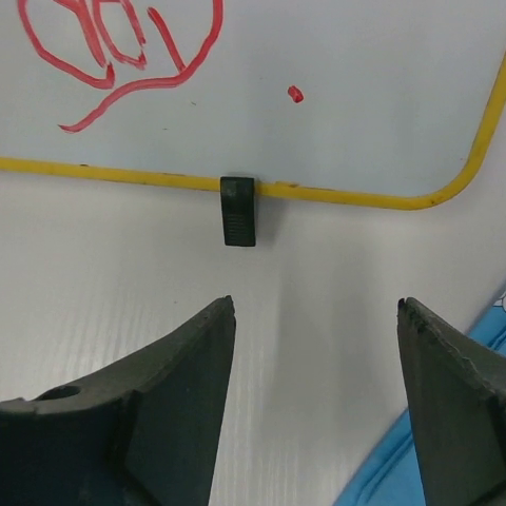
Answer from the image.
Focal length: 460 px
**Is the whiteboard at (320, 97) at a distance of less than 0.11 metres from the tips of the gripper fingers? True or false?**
true

